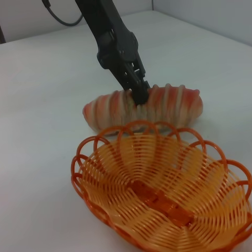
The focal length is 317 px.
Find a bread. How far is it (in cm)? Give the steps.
Pixel: (176, 102)
Opposite edges: (82, 112), (202, 104)
Size in the image = √((202 - 82)² + (112 - 104)²) = 120 px
Real size ≈ 14.5 cm
Distance from the camera = focal length × real size / size in the image = 317 × 14.5 / 120 = 38.3 cm
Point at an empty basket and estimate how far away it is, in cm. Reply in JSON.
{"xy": [132, 174], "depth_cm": 32.3}
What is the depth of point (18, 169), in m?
0.370
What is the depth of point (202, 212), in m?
0.275
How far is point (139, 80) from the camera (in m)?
0.362
